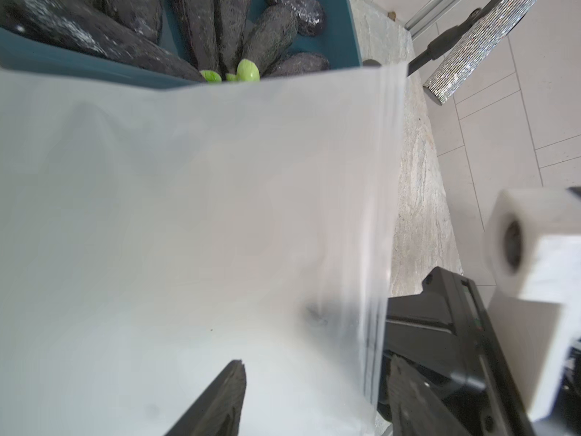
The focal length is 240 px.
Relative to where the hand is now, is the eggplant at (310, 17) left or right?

left

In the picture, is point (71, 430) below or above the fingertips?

below

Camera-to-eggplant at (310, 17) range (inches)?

13.5

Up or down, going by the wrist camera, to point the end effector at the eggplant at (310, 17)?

up

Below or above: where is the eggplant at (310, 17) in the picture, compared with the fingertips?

above

